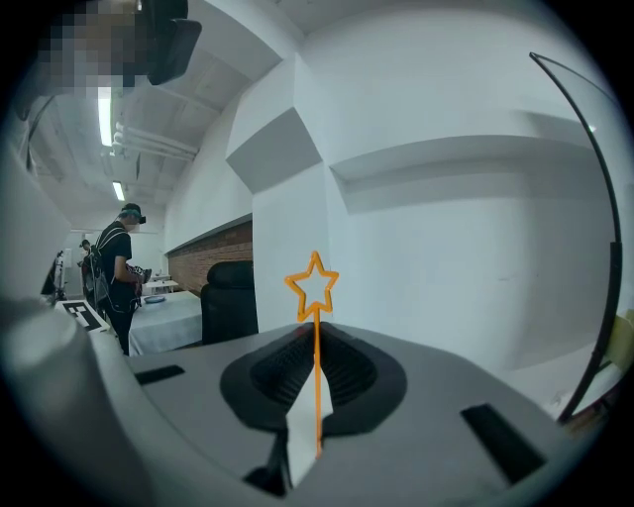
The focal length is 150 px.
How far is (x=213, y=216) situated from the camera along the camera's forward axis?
1.029 metres

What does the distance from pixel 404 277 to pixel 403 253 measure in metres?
0.087

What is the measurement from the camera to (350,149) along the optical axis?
0.423 meters

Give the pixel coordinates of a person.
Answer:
[117,272]

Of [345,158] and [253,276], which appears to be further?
[253,276]

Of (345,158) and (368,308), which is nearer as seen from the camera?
(345,158)

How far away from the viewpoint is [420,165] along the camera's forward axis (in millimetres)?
431

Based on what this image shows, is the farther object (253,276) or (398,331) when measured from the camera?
(253,276)

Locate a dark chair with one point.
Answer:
[223, 288]

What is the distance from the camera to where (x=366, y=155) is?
40.7 cm

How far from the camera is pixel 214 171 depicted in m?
1.092

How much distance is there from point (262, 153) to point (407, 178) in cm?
54.2

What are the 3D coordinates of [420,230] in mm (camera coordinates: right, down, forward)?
(353, -76, 449)

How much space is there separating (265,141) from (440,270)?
0.741m

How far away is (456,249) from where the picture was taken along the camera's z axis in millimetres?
386

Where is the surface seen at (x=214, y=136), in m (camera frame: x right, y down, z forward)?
(-1.162, -1.323, 1.241)

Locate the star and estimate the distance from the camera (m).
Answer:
(312, 285), 0.475 m

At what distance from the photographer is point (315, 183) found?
0.468m

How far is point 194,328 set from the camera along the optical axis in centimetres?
82.7

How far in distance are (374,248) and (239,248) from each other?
36.99 inches
